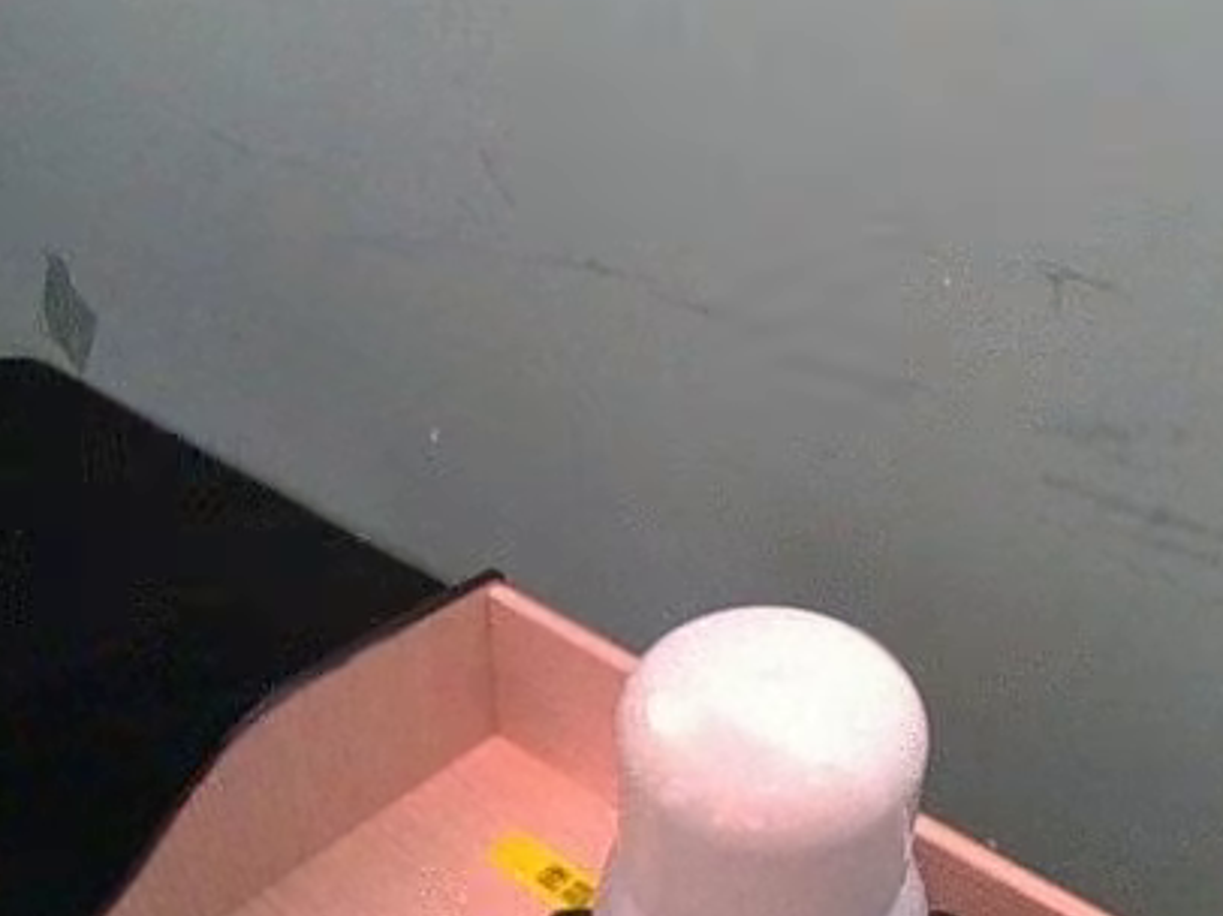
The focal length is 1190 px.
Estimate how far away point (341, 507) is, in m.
0.612
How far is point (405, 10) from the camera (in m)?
0.428
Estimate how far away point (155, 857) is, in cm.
27.6
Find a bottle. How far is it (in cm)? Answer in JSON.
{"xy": [757, 911], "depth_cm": 12.4}
